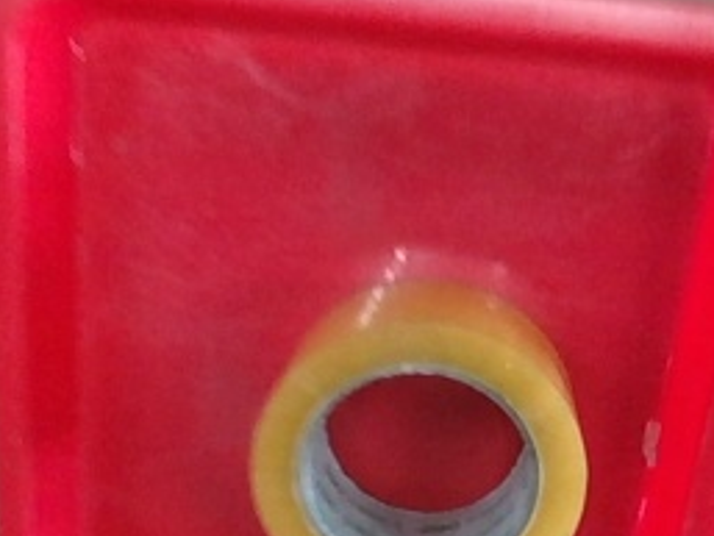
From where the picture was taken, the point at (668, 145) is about 14.4 inches away.
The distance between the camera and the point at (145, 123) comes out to 15.2 inches.
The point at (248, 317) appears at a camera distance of 15.8 inches.
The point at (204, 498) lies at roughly 16.7 inches from the camera.
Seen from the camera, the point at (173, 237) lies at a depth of 15.6 inches.
